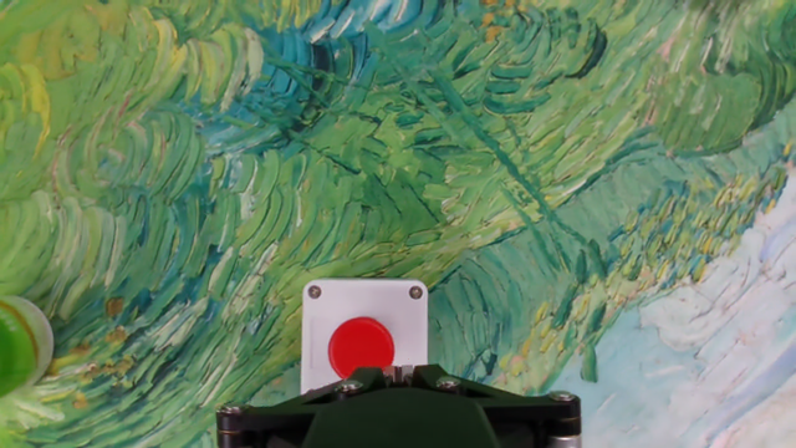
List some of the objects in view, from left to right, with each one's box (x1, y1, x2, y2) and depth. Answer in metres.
- green round container: [0, 296, 53, 397]; 0.354 m
- white box red button: [301, 279, 428, 393]; 0.296 m

